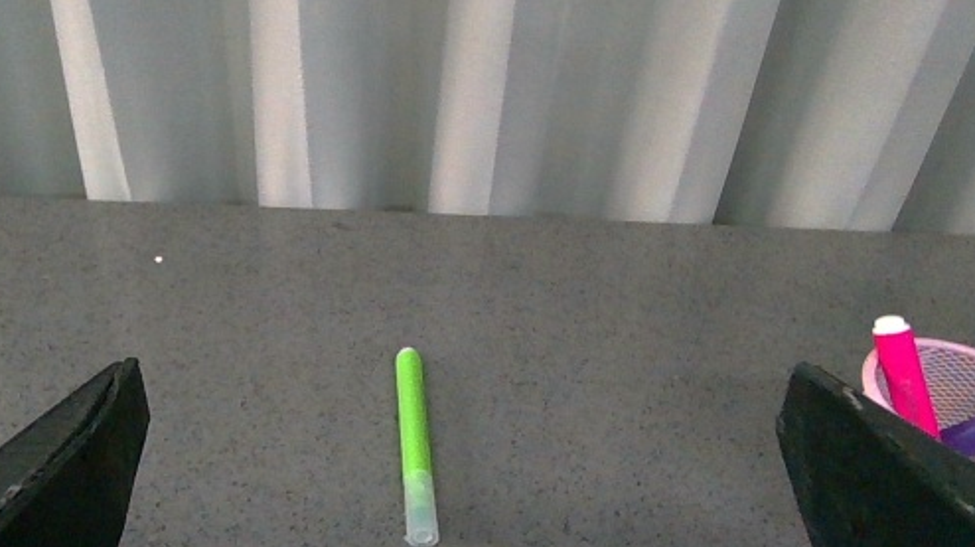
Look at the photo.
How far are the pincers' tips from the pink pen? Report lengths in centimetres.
33.6
